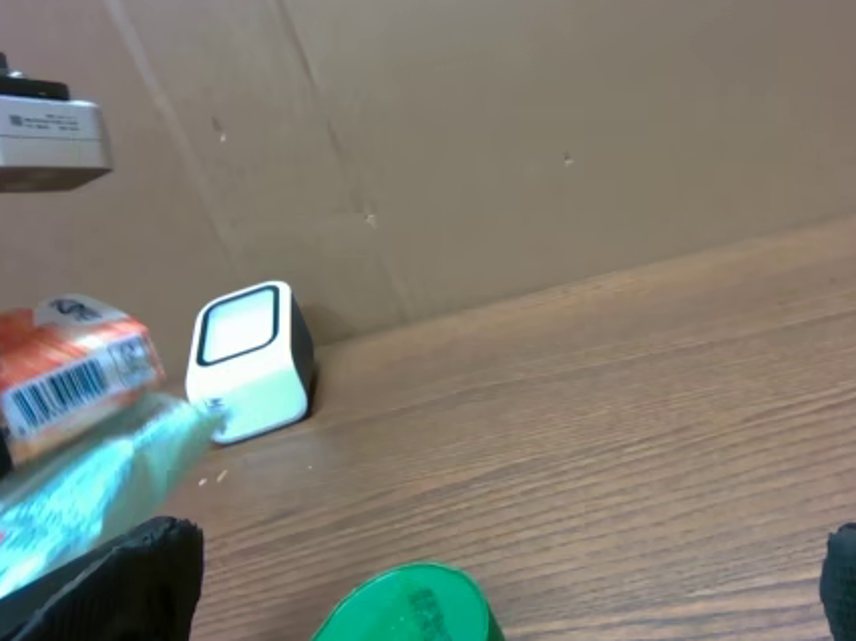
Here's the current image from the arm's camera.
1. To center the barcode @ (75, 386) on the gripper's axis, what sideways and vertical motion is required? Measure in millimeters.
left by 153 mm, down by 45 mm
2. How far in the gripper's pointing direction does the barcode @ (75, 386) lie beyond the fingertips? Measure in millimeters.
~121 mm
